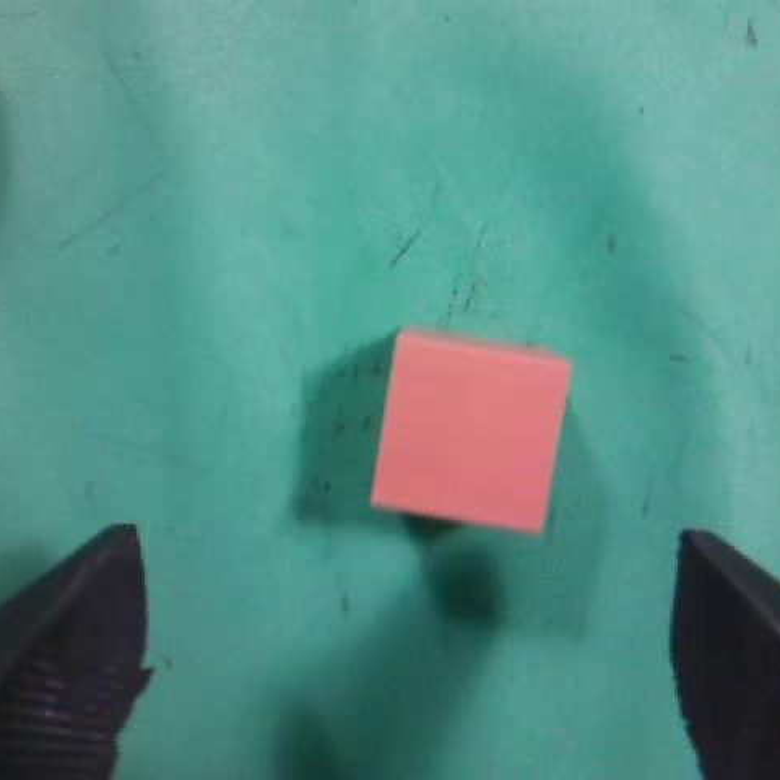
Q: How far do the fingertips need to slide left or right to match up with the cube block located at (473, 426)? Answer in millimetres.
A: Right: 12 millimetres
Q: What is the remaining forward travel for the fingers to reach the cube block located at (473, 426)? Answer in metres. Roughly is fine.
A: 0.02 metres
